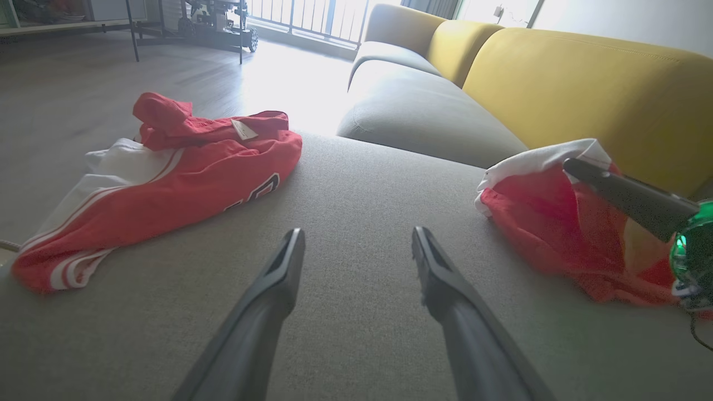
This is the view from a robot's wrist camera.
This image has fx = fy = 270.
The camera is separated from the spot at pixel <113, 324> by 16.8 cm.
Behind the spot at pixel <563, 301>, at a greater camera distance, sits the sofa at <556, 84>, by 51.8 cm.
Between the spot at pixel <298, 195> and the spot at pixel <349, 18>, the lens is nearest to the spot at pixel <298, 195>.
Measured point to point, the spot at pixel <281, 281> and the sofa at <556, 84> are 97.9 cm apart.
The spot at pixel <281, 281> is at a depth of 7.9 cm.
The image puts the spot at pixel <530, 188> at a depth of 28.2 cm.
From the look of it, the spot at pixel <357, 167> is 37.6 cm from the camera.
